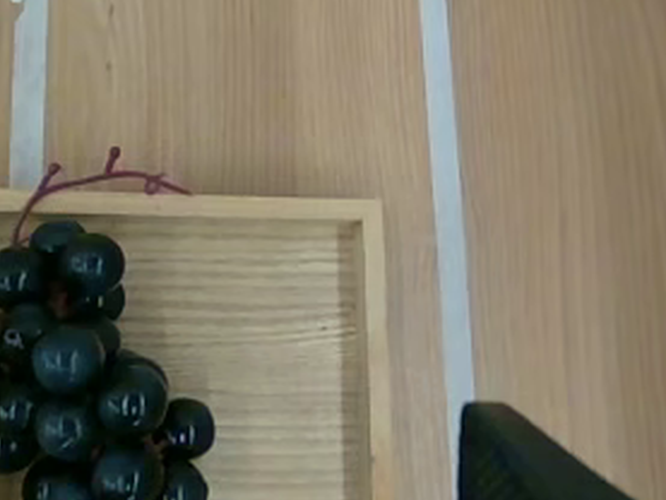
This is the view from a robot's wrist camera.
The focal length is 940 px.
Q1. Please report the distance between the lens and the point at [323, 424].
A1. 13.6 inches

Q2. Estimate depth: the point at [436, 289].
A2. 14.7 inches

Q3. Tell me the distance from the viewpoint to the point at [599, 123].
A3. 15.7 inches

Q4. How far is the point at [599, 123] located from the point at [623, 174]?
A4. 0.9 inches

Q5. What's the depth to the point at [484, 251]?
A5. 14.9 inches

